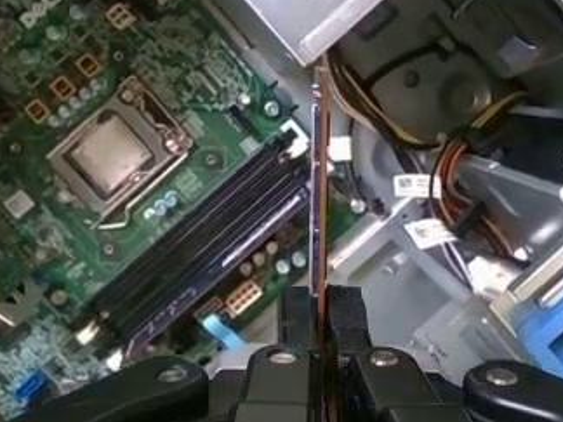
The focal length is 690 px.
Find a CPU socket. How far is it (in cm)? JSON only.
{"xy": [122, 151], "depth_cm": 37.1}
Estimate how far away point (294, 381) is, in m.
0.111
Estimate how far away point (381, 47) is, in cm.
38.8
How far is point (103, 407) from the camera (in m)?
0.100
